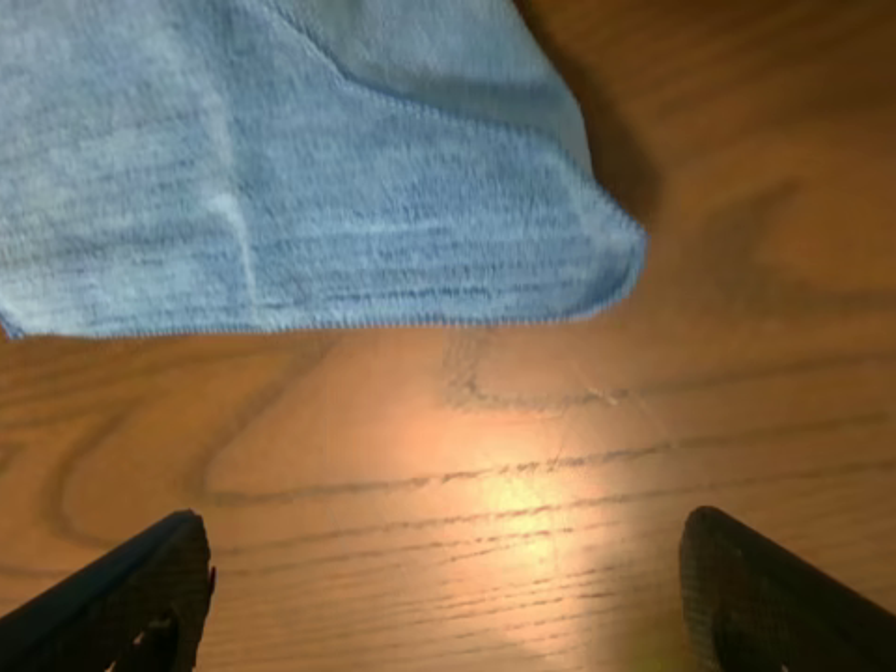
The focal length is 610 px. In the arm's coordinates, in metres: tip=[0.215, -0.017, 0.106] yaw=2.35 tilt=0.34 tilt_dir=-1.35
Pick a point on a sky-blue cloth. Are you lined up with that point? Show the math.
Sky-blue cloth: at (249, 165)
Where the gripper would land: (543, 350)
Error right in the picture ≈ -0.108 m
Error up in the picture ≈ 0.062 m
Picture right, in the arm's axes = (cos(yaw), sin(yaw)) = (cos(2.35), sin(2.35)) = (-0.703, 0.711)
Picture up, in the arm's axes = (-sin(yaw), cos(yaw)) = (-0.711, -0.703)
Move = error right × picture right + error up × picture up = -0.108 × (-0.703, 0.711) + 0.062 × (-0.711, -0.703) = (0.032, -0.120) m
New position = tip + move = (0.215, -0.017) + (0.032, -0.120) = (0.247, -0.137) m
Distance to move = √(0.032² + (-0.120)²) = 0.124 m
Lined up (within 0.02 m)? 0.124 ≥ 0.02, so no
